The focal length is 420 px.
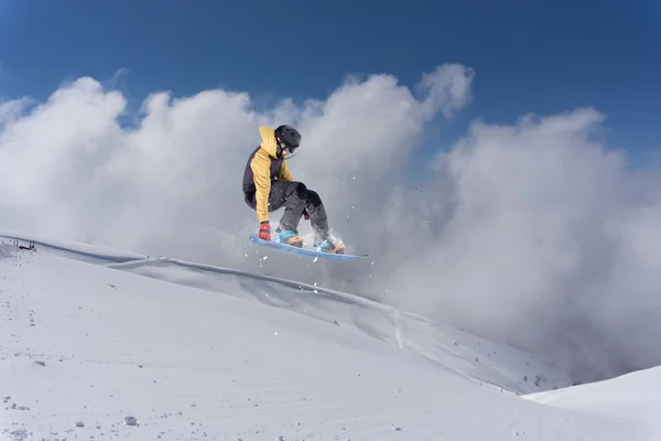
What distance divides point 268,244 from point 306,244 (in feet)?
3.25

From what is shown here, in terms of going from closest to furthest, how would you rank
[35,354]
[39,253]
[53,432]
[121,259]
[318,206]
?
1. [53,432]
2. [35,354]
3. [318,206]
4. [39,253]
5. [121,259]

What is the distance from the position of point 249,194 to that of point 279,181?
2.12 ft

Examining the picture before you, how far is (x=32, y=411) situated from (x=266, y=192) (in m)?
4.51

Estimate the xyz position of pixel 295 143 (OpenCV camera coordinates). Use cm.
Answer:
(-58, -127, 689)

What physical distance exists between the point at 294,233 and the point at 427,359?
57.6 ft

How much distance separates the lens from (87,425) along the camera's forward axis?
3.87 meters

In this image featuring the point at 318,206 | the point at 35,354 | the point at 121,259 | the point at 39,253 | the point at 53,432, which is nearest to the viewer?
the point at 53,432

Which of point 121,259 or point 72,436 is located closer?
point 72,436

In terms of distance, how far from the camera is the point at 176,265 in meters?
65.2

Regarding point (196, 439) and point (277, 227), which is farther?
point (277, 227)

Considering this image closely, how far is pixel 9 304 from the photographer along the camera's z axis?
8070mm

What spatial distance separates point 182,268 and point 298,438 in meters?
67.1

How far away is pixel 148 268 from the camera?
59250mm

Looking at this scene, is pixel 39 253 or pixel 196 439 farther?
pixel 39 253

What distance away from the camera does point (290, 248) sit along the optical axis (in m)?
8.34

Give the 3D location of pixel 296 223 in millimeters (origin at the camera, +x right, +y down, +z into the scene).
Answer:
(-673, 55, 8320)

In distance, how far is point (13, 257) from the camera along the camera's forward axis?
12844 mm

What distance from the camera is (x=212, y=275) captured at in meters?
76.1

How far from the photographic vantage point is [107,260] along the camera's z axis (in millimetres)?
54875

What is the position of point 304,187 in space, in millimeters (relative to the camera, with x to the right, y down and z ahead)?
(-500, -628, 8031)

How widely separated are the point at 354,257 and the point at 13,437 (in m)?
6.39

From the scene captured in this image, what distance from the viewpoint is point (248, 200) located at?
26.9ft
